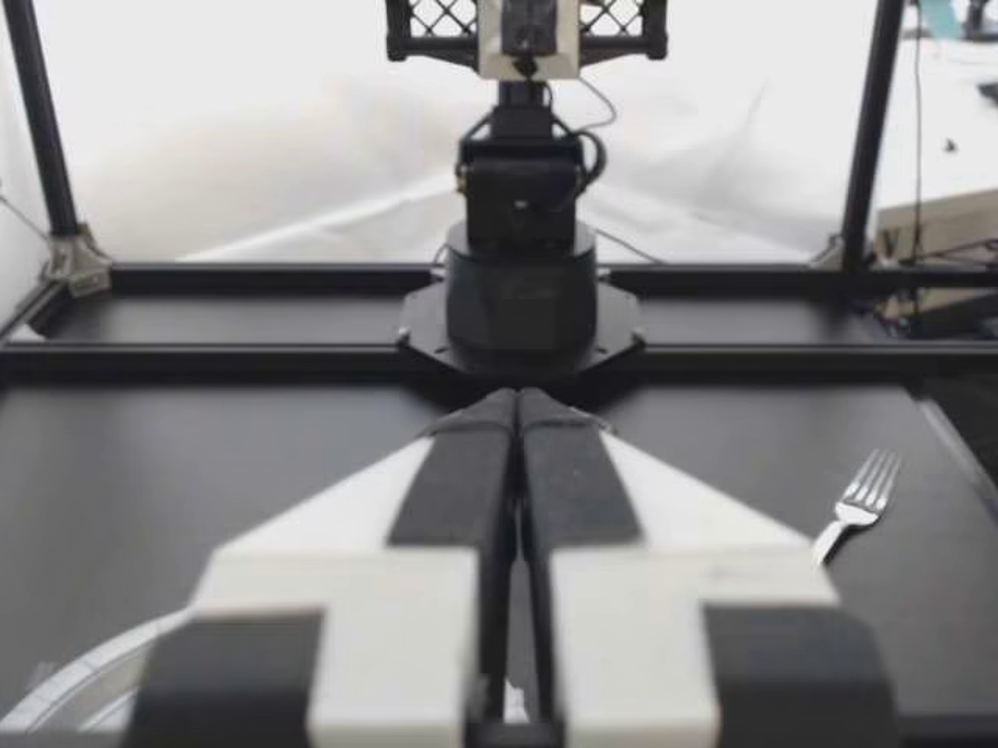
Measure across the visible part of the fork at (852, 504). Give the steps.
Physical size: about 2.7 cm
Edge pixels: (840, 496), (876, 521)
Apparent size = sqrt((876 - 840)^2 + (521 - 496)^2) = 44 px
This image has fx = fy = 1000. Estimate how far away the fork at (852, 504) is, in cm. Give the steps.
Depth = focal length * physical size / apparent size = 1000 * 2.7 / 44 = 61.4 cm
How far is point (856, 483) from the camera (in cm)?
65.0
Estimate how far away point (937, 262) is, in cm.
92.9
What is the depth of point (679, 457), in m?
0.68
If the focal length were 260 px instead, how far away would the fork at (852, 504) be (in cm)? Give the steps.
Depth = focal length * physical size / apparent size = 260 * 2.7 / 44 = 16.0 cm
